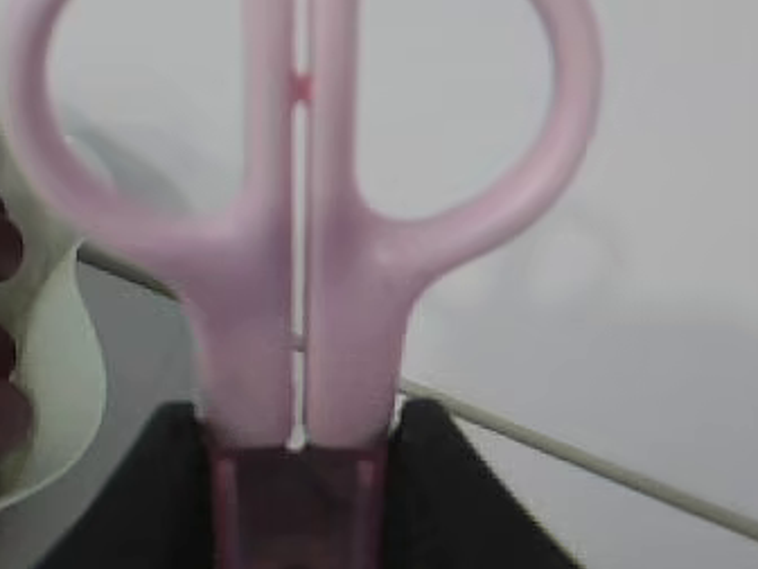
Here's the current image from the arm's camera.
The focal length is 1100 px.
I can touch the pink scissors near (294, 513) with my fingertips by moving 0.0 in to the right, 0.0 in down and 0.5 in back.
